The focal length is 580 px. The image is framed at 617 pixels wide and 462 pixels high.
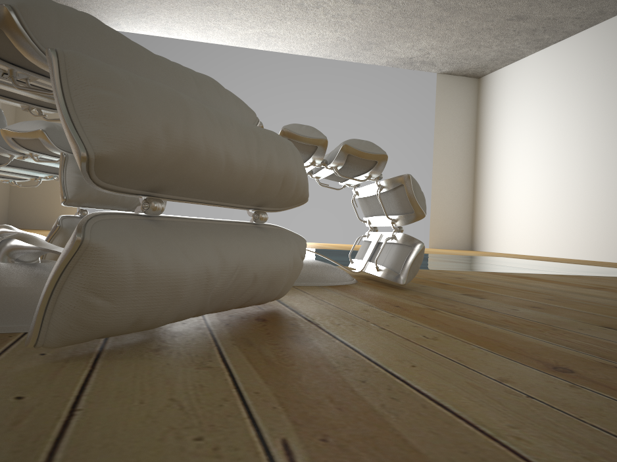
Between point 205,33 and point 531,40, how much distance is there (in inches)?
150

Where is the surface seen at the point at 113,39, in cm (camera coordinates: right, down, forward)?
(-24, -24, 72)

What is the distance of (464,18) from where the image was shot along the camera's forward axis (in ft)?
19.6

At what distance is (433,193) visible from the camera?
26.4 feet

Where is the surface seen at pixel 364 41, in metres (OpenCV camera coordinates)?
(0.67, -2.27, 6.87)

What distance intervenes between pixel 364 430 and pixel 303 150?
114 cm

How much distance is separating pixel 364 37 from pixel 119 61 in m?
6.44

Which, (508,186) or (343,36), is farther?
(508,186)

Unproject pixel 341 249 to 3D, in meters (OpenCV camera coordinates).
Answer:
(0.29, 0.16, 5.13)

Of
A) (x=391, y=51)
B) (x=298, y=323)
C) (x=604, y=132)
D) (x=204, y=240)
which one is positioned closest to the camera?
(x=204, y=240)

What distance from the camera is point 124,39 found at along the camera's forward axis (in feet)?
2.45

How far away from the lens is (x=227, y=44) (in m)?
7.29

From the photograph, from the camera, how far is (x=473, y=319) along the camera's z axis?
101cm

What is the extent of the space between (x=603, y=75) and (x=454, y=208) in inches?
110

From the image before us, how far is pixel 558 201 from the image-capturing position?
253 inches

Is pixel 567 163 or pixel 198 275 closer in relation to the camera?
pixel 198 275

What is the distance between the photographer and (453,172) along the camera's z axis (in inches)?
320

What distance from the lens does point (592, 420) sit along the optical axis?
0.46m

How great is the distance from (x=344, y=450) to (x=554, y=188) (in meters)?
6.74

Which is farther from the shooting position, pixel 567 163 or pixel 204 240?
pixel 567 163

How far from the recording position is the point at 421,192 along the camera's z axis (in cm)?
151

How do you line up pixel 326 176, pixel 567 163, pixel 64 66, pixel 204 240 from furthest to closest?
pixel 567 163 → pixel 326 176 → pixel 204 240 → pixel 64 66

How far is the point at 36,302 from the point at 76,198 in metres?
0.77
